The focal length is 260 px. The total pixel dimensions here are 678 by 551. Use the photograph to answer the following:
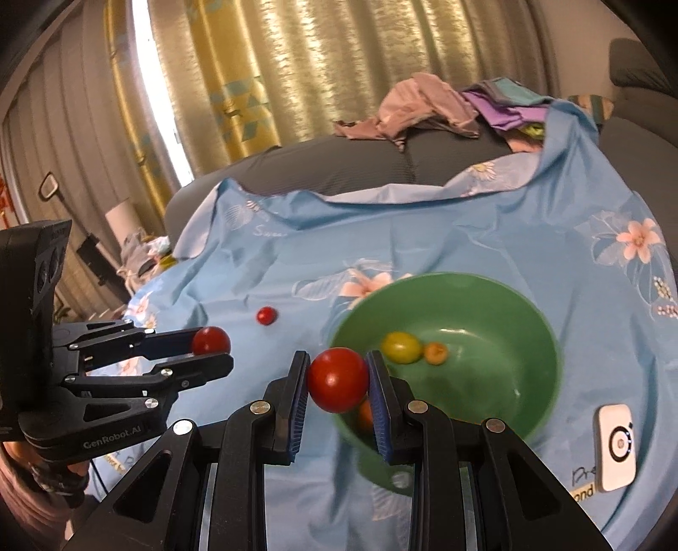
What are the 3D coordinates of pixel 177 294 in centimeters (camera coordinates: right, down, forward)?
(-36.9, 0.8, 52.1)

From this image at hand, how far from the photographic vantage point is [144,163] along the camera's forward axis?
902mm

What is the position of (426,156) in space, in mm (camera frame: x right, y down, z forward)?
(212, -322, 542)

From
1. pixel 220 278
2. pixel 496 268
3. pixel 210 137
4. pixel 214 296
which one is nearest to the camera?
pixel 496 268

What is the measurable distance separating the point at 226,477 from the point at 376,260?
0.415 meters

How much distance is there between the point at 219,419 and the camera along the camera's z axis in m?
0.272

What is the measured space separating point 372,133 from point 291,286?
459 mm

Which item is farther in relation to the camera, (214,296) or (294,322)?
(214,296)

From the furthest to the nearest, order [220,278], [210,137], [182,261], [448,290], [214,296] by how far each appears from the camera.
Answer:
[210,137], [182,261], [220,278], [214,296], [448,290]

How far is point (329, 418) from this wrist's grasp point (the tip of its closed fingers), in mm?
121

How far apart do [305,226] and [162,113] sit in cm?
95.3

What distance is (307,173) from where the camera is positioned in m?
0.602

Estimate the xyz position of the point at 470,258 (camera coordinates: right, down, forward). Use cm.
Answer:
(22.2, -5.4, 39.3)

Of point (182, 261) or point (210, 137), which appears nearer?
point (182, 261)

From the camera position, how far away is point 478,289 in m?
0.249

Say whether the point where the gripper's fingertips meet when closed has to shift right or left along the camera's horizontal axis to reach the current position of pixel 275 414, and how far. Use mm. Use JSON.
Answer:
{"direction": "left", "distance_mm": 21}

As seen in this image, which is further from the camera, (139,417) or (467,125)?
(467,125)

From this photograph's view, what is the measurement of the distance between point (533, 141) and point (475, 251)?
0.391 m

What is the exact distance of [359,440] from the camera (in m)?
0.154

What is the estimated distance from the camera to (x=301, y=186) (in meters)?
0.606

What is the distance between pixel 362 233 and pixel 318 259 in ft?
0.381

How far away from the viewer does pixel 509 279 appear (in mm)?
335

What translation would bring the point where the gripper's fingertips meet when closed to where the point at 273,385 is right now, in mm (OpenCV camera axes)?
(-26, 0, -35)

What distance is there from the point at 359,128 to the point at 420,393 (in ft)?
2.119

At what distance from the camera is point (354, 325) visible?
0.261 metres

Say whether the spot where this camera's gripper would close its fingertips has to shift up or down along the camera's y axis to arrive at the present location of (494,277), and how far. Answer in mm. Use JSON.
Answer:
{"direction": "up", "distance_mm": 57}

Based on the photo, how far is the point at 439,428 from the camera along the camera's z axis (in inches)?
2.59
